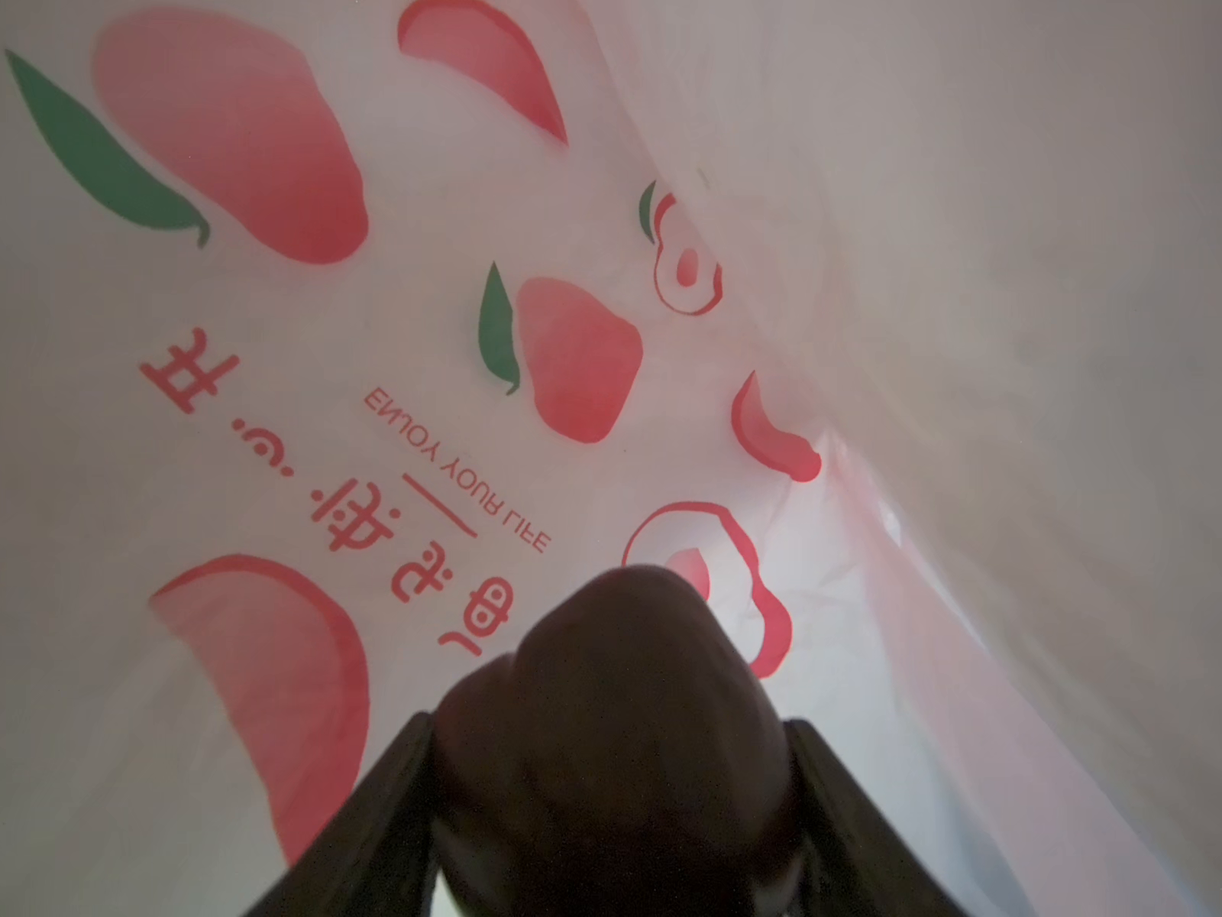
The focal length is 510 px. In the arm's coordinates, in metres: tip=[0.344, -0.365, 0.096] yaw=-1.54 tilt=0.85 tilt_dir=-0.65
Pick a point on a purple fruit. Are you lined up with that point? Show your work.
Purple fruit: at (609, 714)
Spot straight below the gripper: (610, 754)
Gap right in the picture ≈ -0.014 m
Gap up in the picture ≈ 0.013 m
Picture right, in the arm's axes = (cos(yaw), sin(yaw)) = (cos(-1.54), sin(-1.54)) = (0.031, -1.000)
Picture up, in the arm's axes = (-sin(yaw), cos(yaw)) = (1.000, 0.031)
Move = gap right × picture right + gap up × picture up = -0.014 × (0.031, -1.000) + 0.013 × (1.000, 0.031) = (0.013, 0.014) m
Goal = tip + move = (0.344, -0.365) + (0.013, 0.014) = (0.357, -0.351) m
Length of the move = √(0.013² + 0.014²) = 0.019 m
Lined up (within 0.02 m)? 0.019 < 0.02, so yes
